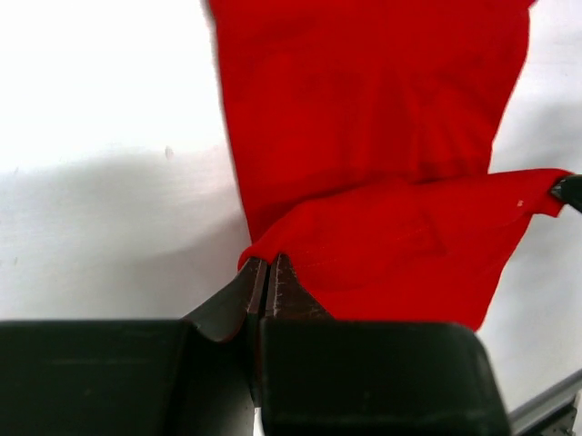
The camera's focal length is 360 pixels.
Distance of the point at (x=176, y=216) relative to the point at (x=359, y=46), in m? 0.136 m.
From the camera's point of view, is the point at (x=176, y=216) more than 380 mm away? No.
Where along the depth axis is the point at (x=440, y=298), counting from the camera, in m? 0.278 m.
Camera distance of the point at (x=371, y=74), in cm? 20.5 cm.
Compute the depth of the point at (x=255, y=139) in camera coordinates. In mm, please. 188 mm.
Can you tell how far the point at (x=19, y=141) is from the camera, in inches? 5.7 in.
